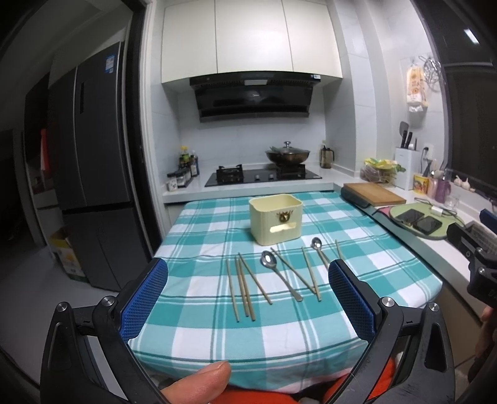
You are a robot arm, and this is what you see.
Prompt: At which pixel can you see the counter, and how far away, in metres? If something is missing from the image, reply 'null'.
Response: (388, 277), 0.389 m

Prompt: Point to a larger spoon, then give the depth in metres. If something is missing from the image, reply 'null'.
Response: (279, 273), 0.477 m

Prompt: Can the camera see the smaller spoon right now?
Response: yep

Prompt: how wide the cream utensil holder is, in metres? If something is missing from the image, reply 'null'.
Response: 0.175 m

